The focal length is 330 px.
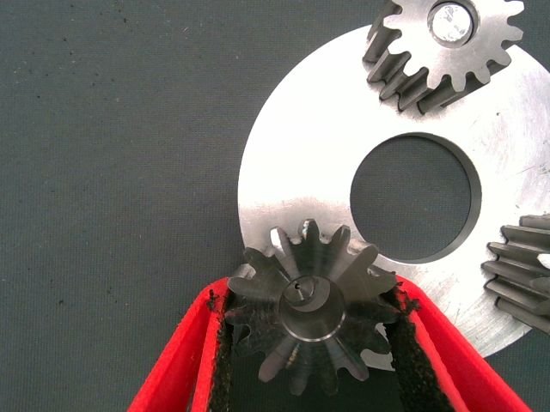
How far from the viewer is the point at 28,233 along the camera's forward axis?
0.445ft

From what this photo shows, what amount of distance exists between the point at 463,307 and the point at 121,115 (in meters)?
0.155

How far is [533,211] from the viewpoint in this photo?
124mm

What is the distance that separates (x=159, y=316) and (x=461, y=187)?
0.134 metres

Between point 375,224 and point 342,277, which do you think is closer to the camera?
point 342,277

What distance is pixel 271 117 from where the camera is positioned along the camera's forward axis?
0.407 feet

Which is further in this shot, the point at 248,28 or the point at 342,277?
the point at 248,28

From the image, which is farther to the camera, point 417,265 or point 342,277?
point 417,265

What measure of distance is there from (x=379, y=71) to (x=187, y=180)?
0.272ft

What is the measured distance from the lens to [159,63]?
0.132 metres

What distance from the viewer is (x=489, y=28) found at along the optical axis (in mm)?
97

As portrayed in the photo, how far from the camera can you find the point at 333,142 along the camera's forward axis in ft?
0.407

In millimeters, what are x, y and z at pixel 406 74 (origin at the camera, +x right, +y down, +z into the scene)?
(38, -38, 98)

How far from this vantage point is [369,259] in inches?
3.16

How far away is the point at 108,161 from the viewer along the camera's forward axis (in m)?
0.134

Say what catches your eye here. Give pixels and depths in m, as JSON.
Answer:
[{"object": "smaller gear", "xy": [311, 319], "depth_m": 0.083}, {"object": "round silver plate", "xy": [293, 172], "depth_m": 0.125}]

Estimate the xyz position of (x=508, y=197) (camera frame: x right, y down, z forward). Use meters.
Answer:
(0.087, -0.001, 0.124)

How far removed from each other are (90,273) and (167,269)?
0.032 meters
